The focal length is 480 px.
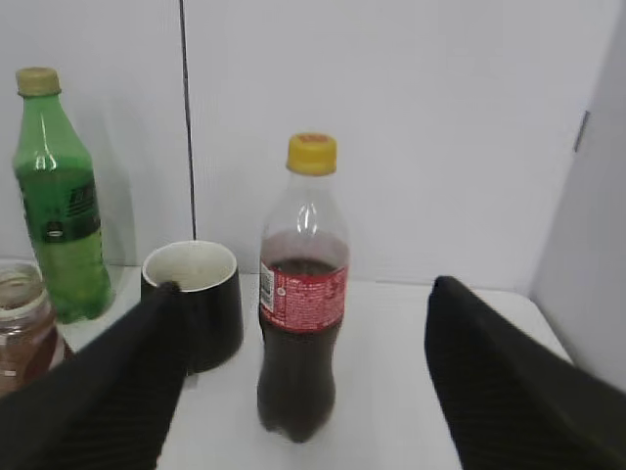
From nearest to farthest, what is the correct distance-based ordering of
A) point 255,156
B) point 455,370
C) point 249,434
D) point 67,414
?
point 67,414 < point 455,370 < point 249,434 < point 255,156

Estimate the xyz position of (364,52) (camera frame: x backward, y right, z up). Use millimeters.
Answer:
(-443, 45, 151)

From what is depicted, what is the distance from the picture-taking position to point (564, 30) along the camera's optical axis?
43.6cm

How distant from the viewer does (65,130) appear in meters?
0.39

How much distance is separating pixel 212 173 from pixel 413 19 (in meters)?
0.24

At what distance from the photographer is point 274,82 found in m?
0.45

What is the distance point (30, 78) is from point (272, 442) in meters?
0.32

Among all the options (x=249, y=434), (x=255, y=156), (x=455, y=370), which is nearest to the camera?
(x=455, y=370)

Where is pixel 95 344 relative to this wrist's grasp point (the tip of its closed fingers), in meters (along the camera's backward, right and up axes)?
(0.032, -0.039, 0.002)

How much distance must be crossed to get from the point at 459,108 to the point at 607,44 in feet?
0.45

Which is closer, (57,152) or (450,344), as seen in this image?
(450,344)

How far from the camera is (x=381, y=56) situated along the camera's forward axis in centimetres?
44.4

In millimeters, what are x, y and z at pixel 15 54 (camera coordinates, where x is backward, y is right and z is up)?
(-441, -274, 148)

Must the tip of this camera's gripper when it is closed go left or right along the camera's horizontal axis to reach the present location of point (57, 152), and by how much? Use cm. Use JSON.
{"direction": "left", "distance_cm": 20.0}

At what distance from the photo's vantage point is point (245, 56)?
44.3 centimetres

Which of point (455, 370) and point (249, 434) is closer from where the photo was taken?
point (455, 370)

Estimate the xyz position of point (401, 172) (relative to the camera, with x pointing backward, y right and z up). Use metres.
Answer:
(-0.499, 0.090, 0.046)

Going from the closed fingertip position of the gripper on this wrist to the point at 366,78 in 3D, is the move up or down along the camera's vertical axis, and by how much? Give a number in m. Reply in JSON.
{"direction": "up", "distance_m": 0.156}

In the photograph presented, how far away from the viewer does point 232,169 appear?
49.6 cm

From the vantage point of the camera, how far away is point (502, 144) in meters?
0.48

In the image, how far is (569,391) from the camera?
7.2 centimetres

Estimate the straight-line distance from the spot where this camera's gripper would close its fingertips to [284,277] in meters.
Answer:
0.17

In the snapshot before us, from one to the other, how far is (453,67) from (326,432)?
13.21 inches

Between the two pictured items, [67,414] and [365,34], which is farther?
[365,34]

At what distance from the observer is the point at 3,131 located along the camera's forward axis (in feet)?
1.56

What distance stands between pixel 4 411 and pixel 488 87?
18.38 inches

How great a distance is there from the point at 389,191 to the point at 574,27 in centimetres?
22.2
